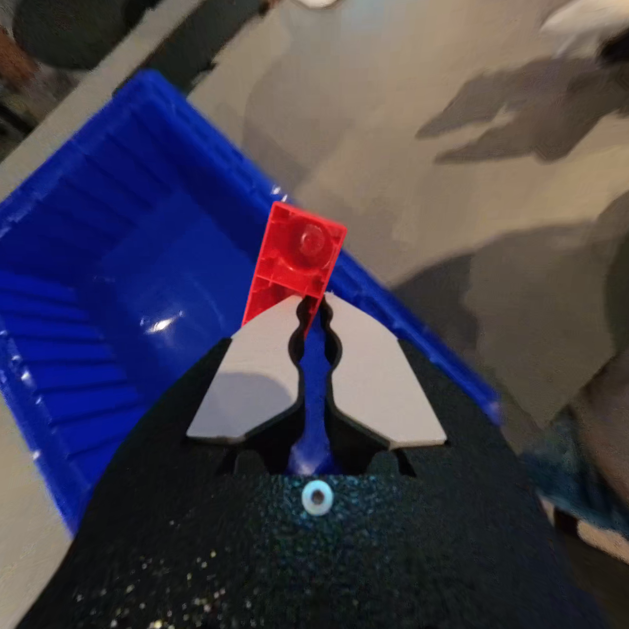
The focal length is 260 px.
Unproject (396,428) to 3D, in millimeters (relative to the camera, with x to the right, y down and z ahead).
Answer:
(21, 29, 66)

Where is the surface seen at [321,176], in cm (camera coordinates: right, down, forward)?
(0.8, -16.7, 31.8)

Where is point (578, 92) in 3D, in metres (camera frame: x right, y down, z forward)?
(0.282, -0.238, 0.282)

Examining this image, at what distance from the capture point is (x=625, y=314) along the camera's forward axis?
240mm

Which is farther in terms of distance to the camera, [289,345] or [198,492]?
[289,345]

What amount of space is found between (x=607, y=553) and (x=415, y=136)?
479mm

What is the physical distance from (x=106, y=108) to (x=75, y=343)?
0.785 feet

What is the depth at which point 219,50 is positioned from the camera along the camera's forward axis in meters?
0.382

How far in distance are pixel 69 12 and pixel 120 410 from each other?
4.855 ft

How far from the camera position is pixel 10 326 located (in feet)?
0.798

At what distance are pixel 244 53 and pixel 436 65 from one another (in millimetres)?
260

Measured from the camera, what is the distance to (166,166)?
31.6 centimetres

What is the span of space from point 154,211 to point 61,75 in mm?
2222

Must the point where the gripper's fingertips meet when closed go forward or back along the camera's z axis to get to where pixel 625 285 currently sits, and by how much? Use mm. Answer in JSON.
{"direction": "forward", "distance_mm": 100}

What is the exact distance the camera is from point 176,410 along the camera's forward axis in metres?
0.070

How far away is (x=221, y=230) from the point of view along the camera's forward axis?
323mm

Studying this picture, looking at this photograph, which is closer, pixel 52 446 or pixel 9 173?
pixel 52 446

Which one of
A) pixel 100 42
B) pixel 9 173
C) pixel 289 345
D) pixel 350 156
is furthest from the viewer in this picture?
pixel 100 42

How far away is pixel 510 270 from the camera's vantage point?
264 millimetres

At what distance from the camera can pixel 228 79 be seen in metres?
0.368

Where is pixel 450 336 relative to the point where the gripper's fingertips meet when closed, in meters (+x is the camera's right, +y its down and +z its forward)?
(0.135, 0.030, 0.118)

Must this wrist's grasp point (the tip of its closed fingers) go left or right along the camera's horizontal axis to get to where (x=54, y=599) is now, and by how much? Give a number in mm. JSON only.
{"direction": "left", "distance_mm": 41}

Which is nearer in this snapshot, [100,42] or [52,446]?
[52,446]

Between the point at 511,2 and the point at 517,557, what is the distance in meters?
0.531

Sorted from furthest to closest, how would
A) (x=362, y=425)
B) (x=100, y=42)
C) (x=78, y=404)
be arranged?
1. (x=100, y=42)
2. (x=78, y=404)
3. (x=362, y=425)

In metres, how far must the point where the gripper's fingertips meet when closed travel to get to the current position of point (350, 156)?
0.252

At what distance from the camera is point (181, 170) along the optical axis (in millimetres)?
331
